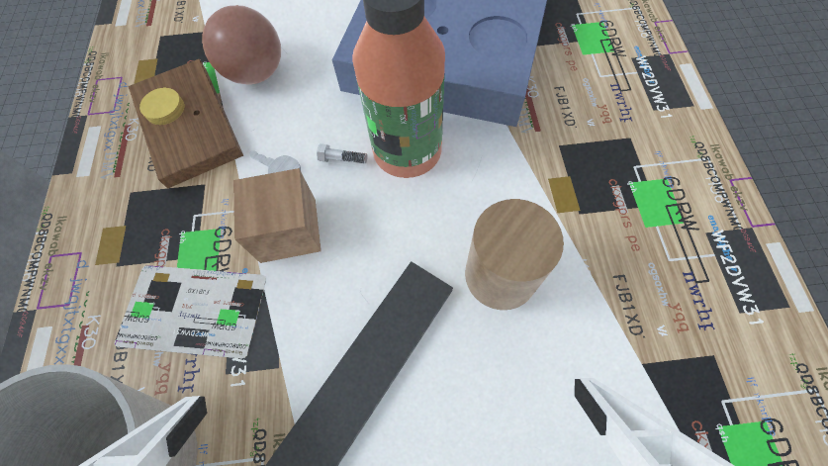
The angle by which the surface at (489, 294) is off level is 90 deg.
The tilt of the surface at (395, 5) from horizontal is 0 deg.
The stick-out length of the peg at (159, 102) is 8 mm.
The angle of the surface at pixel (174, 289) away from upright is 90 deg.
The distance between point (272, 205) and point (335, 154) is 71 mm.
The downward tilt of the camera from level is 66 deg.
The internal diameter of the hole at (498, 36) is 44 mm.
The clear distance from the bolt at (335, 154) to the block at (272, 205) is 28 mm.
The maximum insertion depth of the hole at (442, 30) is 6 mm.
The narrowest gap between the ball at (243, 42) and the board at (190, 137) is 12 mm.
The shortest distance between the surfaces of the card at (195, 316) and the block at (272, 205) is 8 mm.
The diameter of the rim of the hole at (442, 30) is 9 mm.
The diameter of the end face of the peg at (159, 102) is 29 mm.
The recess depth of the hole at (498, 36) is 3 mm.
